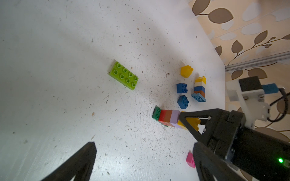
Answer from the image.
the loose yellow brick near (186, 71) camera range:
36.5 cm
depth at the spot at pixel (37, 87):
14.5 cm
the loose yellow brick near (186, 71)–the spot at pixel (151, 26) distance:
18.4 cm
